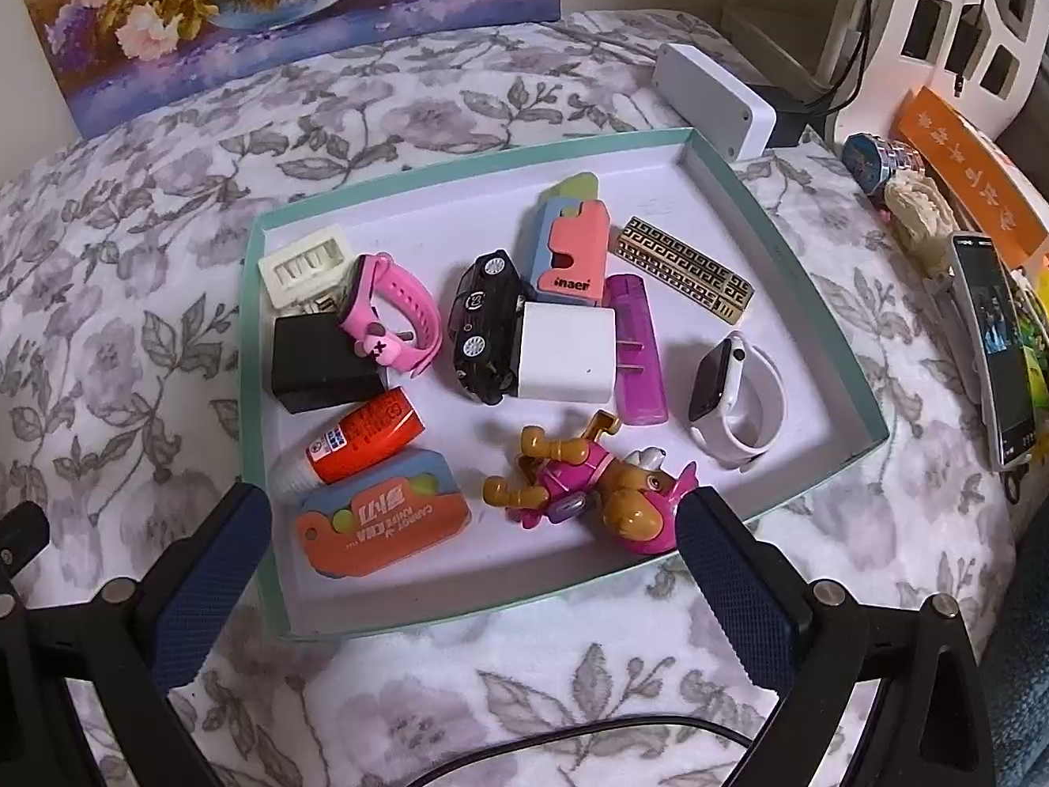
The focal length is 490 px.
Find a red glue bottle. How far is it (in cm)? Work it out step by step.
Location: (357, 433)
Endpoints: (329, 429), (356, 473)
Apparent size = √((356 − 329)² + (473 − 429)²) = 52 px
Physical size ≈ 2.2 cm
Distance = focal length × physical size ÷ apparent size = 490 × 2.2 ÷ 52 = 20.7 cm
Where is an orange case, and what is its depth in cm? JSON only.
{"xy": [380, 523], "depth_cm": 18.2}
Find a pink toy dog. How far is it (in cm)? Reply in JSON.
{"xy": [598, 480], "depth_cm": 17.7}
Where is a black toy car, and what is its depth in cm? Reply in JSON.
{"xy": [483, 326], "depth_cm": 20.9}
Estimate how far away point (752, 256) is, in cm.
25.4
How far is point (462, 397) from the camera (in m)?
0.228
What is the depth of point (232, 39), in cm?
39.4
